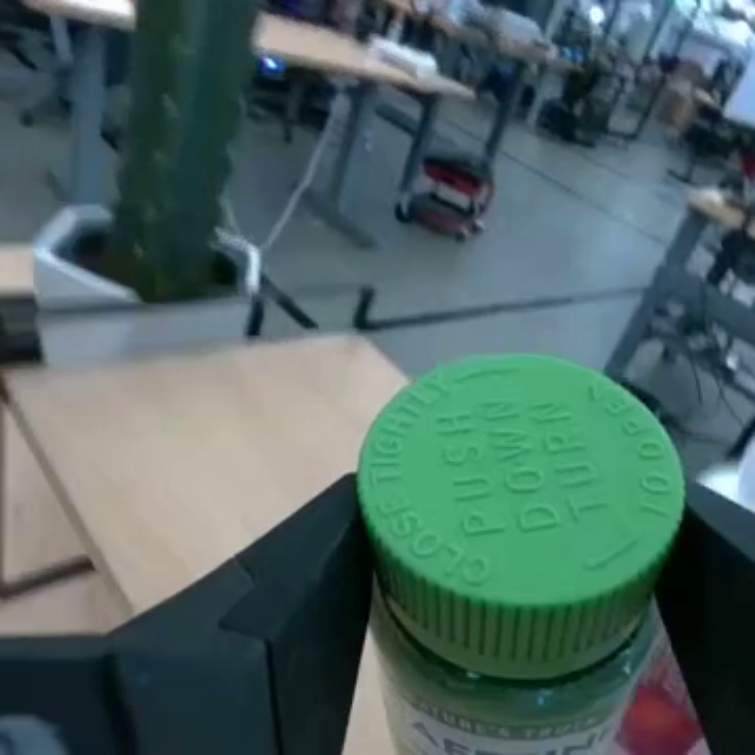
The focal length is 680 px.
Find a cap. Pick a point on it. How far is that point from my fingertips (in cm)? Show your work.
Where the fingertips would meet: pixel (504, 498), depth: about 10.9 cm
Cap: pixel (523, 472), depth: about 8.8 cm
Ahead = object depth - fingertip depth = 8.8 - 10.9 = -2.1 cm
Right of the fingertips: about 0.1 cm
Down from the fingertips: about -0.7 cm
Total distance = sqrt(ahead^2 + right^2 + down^2) = sqrt((-2.1)^2 + 0.1^2 + (-0.7)^2) = 2.2 cm
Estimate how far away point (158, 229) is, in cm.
41.4
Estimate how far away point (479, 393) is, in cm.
9.9
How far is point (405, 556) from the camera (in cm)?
8.0
